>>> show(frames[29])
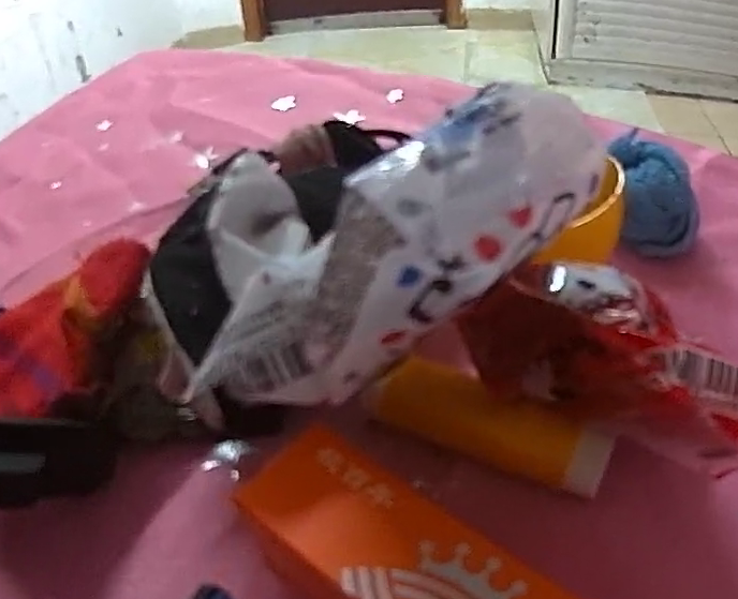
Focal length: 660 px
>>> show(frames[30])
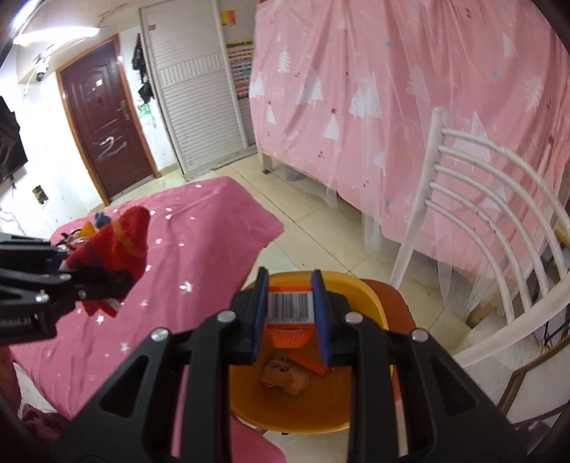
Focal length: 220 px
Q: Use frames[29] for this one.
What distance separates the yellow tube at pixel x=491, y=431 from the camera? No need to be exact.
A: 0.14 m
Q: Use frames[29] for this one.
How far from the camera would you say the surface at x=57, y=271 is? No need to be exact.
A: 0.22 m
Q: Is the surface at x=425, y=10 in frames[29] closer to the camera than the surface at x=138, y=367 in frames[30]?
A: no
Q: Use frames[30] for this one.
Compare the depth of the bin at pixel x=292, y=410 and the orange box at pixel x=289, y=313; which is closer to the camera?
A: the orange box
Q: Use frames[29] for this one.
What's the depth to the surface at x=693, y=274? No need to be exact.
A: 0.18 m
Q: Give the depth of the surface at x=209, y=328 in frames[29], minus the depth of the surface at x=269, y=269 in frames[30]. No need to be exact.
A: -1.01 m
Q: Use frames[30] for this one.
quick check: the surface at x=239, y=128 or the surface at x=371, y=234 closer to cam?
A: the surface at x=371, y=234
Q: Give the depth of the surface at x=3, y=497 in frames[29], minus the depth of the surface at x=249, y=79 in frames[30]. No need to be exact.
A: -1.82 m
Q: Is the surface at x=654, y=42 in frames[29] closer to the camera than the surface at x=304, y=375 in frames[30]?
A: no
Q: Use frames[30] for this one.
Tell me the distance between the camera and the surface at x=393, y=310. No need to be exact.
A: 0.43 m
